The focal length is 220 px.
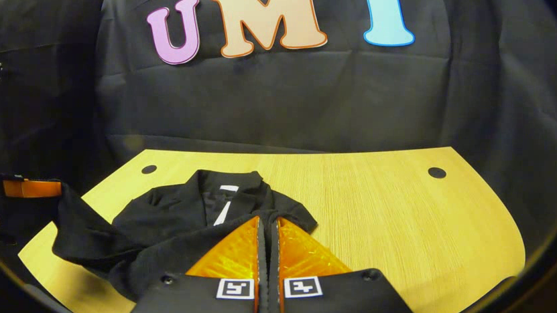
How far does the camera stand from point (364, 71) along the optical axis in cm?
59.8

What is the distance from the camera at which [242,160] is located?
656 millimetres

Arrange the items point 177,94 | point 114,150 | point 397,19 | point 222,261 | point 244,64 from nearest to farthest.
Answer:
point 222,261 < point 397,19 < point 244,64 < point 177,94 < point 114,150

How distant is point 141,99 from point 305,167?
82.9 cm

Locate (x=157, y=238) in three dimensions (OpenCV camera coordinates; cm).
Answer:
(-22.4, 18.2, 34.7)

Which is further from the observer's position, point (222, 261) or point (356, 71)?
point (356, 71)

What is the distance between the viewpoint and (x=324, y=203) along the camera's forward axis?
443 mm

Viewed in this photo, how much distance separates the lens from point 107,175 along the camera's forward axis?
0.976 meters

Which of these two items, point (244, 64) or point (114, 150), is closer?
point (244, 64)

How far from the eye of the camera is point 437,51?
484mm

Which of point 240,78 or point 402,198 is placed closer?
point 402,198

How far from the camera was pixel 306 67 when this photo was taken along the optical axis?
0.644 m

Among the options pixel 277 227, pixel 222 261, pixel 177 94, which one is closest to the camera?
pixel 222 261

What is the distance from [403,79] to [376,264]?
58.9cm

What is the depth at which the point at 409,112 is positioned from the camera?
60.8 cm

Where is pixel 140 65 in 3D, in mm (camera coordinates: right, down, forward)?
(-614, -462, 768)

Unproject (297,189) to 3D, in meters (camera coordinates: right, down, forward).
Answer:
(0.044, 0.085, 0.499)

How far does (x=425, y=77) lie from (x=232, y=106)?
68.0cm

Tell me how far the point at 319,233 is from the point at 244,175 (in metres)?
0.266

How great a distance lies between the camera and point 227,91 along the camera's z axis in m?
0.750

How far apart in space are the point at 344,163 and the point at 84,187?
1.227 metres

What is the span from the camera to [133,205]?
43.0cm

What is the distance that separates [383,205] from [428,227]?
11.5cm
